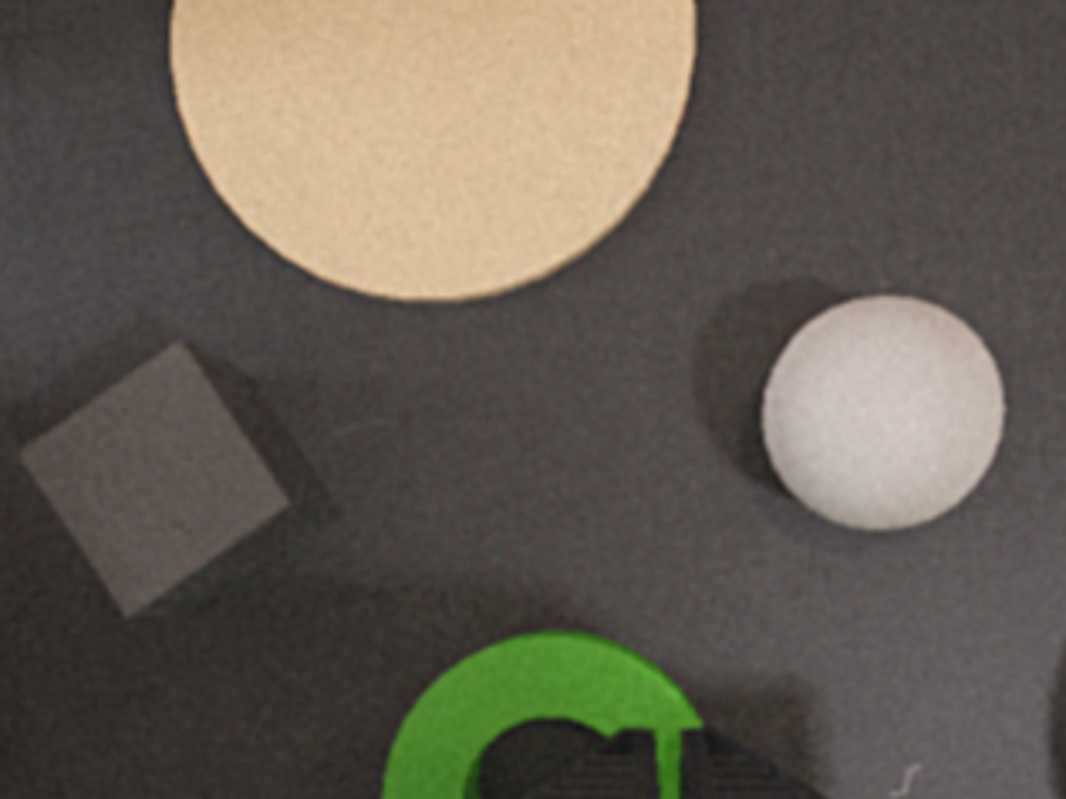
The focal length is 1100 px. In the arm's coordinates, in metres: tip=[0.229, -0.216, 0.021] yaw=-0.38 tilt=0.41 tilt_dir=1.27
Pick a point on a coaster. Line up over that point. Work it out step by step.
Coaster: pixel (433, 89)
Where the gripper would land: (665, 753)
Error right in the picture ≈ -0.045 m
Error up in the picture ≈ 0.124 m
Picture right, in the arm's axes = (cos(yaw), sin(yaw)) = (cos(-0.38), sin(-0.38)) = (0.929, -0.371)
Picture up, in the arm's axes = (-sin(yaw), cos(yaw)) = (0.371, 0.929)
Move = error right × picture right + error up × picture up = -0.045 × (0.929, -0.371) + 0.124 × (0.371, 0.929) = (0.004, 0.132) m
Target = tip + move = (0.229, -0.216) + (0.004, 0.132) = (0.233, -0.084) m
Length of the move = √(0.004² + 0.132²) = 0.132 m
Lined up already (within 0.02 m)? 0.132 ≥ 0.02, so no
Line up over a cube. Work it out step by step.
Cube: pixel (180, 483)
Where the gripper would land: (665, 753)
Error right in the picture ≈ -0.081 m
Error up in the picture ≈ 0.046 m
Picture right, in the arm's axes = (cos(yaw), sin(yaw)) = (cos(-0.38), sin(-0.38)) = (0.929, -0.371)
Picture up, in the arm's axes = (-sin(yaw), cos(yaw)) = (0.371, 0.929)
Move = error right × picture right + error up × picture up = -0.081 × (0.929, -0.371) + 0.046 × (0.371, 0.929) = (-0.058, 0.073) m
Target = tip + move = (0.229, -0.216) + (-0.058, 0.073) = (0.171, -0.143) m
Length of the move = √((-0.058)² + 0.073²) = 0.093 m
Lined up already (within 0.02 m)? 0.093 ≥ 0.02, so no
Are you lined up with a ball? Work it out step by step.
Ball: pixel (882, 412)
Where the gripper would land: (665, 753)
Error right in the picture ≈ 0.033 m
Error up in the picture ≈ 0.057 m
Picture right, in the arm's axes = (cos(yaw), sin(yaw)) = (cos(-0.38), sin(-0.38)) = (0.929, -0.371)
Picture up, in the arm's axes = (-sin(yaw), cos(yaw)) = (0.371, 0.929)
Move = error right × picture right + error up × picture up = 0.033 × (0.929, -0.371) + 0.057 × (0.371, 0.929) = (0.052, 0.041) m
Target = tip + move = (0.229, -0.216) + (0.052, 0.041) = (0.281, -0.175) m
Length of the move = √(0.052² + 0.041²) = 0.066 m
Lined up (within 0.02 m)? 0.066 ≥ 0.02, so no
